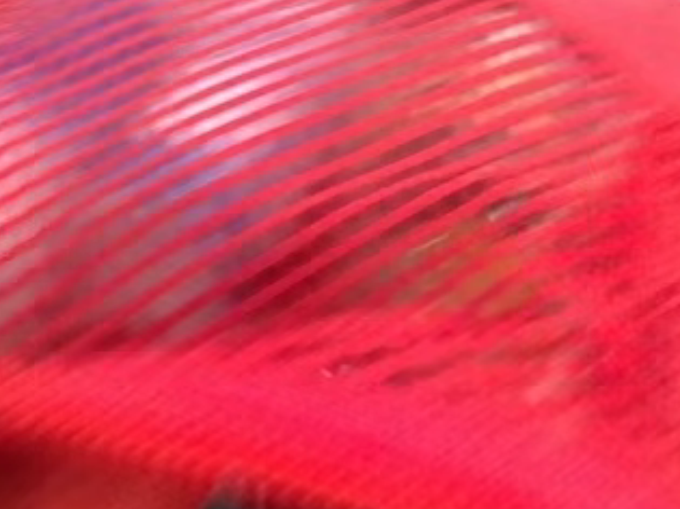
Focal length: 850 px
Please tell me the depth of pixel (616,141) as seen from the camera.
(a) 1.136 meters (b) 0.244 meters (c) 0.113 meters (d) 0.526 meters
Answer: (c) 0.113 meters
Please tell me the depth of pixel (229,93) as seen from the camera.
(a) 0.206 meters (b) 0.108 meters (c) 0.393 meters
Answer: (b) 0.108 meters
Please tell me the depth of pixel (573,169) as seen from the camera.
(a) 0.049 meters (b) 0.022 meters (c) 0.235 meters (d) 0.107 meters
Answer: (d) 0.107 meters
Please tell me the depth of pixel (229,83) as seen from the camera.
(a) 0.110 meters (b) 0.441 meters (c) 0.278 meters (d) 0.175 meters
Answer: (a) 0.110 meters
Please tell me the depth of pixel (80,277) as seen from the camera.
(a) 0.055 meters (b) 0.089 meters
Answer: (b) 0.089 meters
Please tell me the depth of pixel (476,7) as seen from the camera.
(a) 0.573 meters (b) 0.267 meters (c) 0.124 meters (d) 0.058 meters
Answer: (c) 0.124 meters
